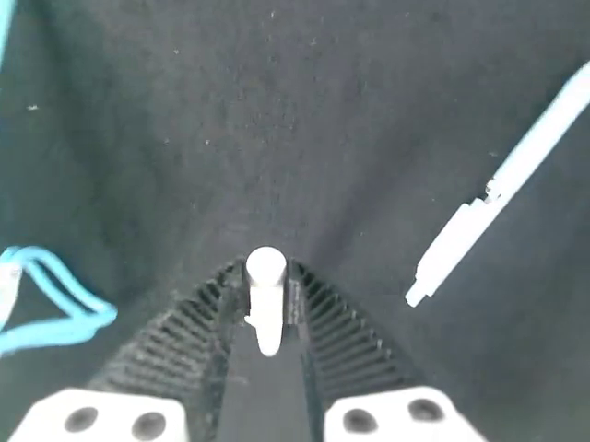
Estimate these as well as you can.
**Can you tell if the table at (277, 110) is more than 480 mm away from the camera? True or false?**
False

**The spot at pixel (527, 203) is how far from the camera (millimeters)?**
213 mm

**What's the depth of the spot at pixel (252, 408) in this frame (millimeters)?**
261 mm

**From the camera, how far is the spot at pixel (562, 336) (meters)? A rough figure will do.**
0.24 m

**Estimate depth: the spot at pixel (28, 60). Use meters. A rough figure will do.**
0.20 m

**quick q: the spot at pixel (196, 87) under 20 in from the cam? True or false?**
True

